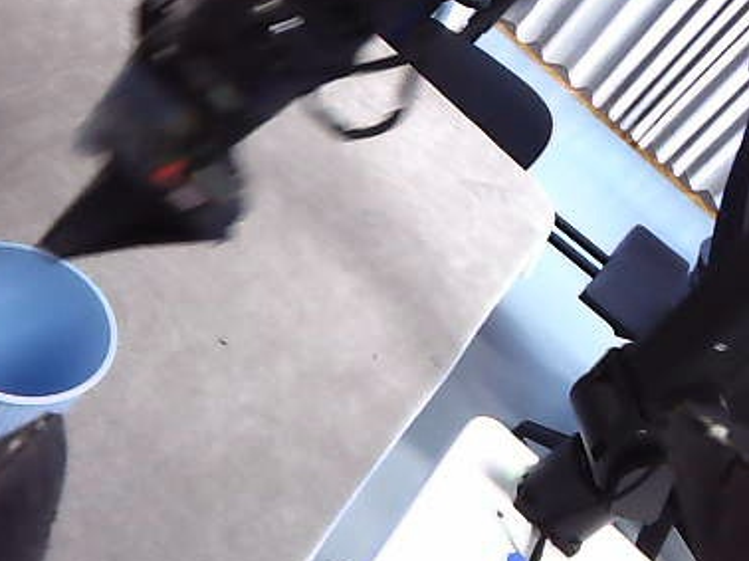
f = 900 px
Measured sideways from the fingers, the position of the ribbed blue plastic cup at <12, 334> is 17 cm to the left.
Ignoring sideways offset, the ribbed blue plastic cup at <12, 334> is ahead of the fingertips along the approach axis by 27 cm.
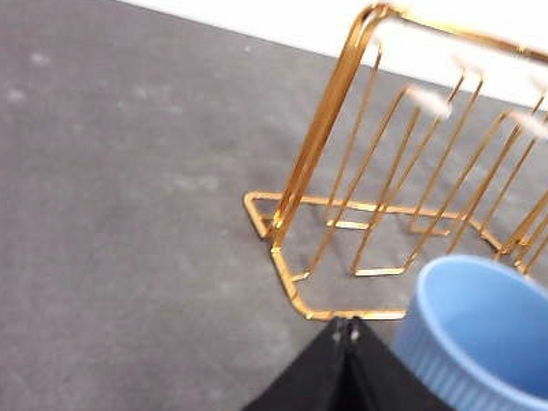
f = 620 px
Measured sideways from the fingers, the position of the ribbed blue plastic cup at <487, 337> is 7 cm to the right.
Ignoring sideways offset, the ribbed blue plastic cup at <487, 337> is ahead of the fingertips along the approach axis by 14 cm.
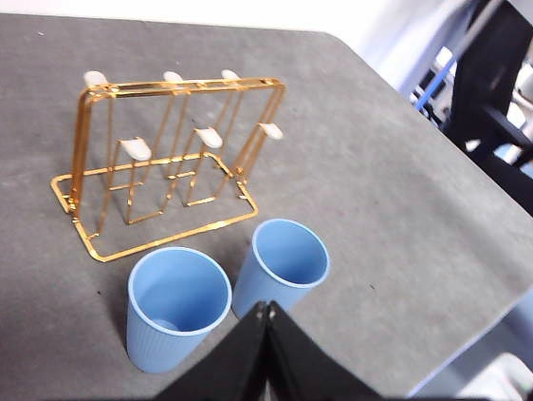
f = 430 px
Measured sideways from the fingers, the position of the ribbed blue plastic cup at <179, 290> is 8 cm to the left.
Ignoring sideways offset, the ribbed blue plastic cup at <179, 290> is ahead of the fingertips along the approach axis by 25 cm.
